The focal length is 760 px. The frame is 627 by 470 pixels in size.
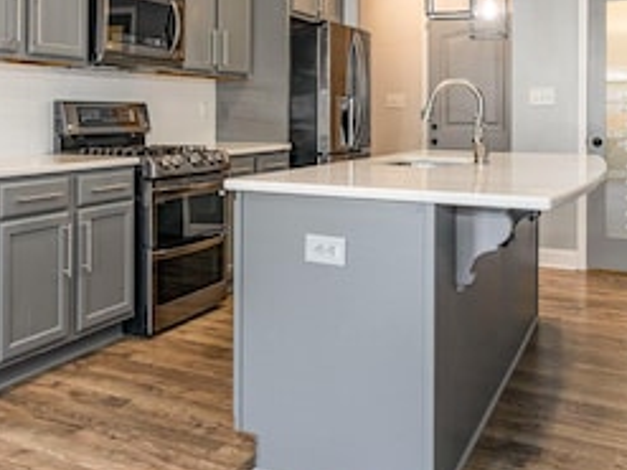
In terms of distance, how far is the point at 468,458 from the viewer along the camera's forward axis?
2567mm

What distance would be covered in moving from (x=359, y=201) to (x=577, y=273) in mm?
3689

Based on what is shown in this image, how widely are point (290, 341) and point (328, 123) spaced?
118 inches

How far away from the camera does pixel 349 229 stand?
2196 millimetres

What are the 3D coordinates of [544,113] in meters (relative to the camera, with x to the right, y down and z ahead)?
(1.62, -0.89, 5.42)

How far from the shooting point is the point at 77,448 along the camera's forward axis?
8.35ft

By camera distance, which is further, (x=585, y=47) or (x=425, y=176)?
(x=585, y=47)

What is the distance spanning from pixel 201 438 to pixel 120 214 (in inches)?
48.8

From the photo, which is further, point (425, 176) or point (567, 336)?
point (567, 336)

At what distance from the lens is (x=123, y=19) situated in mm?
3695

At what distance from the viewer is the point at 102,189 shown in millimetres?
3348

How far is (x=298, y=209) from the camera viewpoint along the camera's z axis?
7.41 feet

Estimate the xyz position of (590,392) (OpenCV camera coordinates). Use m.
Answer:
(1.07, 0.59, 3.21)

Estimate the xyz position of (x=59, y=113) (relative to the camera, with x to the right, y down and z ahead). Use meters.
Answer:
(-1.31, -0.63, 3.76)

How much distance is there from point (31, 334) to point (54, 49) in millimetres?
1272

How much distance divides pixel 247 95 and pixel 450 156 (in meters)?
1.94

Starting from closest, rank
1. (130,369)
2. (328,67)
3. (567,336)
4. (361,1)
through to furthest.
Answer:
(130,369), (567,336), (328,67), (361,1)

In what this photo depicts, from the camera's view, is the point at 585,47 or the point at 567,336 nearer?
the point at 567,336

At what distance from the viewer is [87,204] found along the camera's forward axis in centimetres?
327

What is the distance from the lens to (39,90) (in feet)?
12.0

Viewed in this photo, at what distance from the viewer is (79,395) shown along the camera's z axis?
2993 millimetres

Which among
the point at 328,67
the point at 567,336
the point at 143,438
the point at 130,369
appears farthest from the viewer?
the point at 328,67

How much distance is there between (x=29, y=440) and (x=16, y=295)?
0.60 meters
